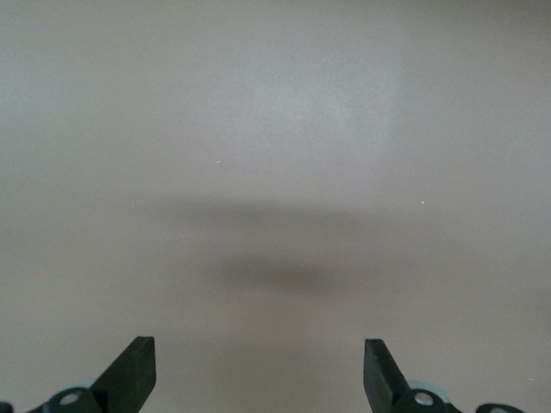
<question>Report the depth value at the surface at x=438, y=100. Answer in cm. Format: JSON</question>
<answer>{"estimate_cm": 44.5}</answer>
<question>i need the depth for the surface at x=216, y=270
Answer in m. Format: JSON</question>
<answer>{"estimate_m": 0.498}</answer>
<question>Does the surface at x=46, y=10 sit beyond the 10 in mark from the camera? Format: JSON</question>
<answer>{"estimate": true}</answer>
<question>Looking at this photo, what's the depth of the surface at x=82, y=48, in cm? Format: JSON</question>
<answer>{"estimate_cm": 45.7}</answer>
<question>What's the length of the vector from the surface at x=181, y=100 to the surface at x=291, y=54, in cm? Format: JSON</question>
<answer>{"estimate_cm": 15.2}</answer>
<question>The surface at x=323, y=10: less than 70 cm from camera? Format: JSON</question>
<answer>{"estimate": true}</answer>
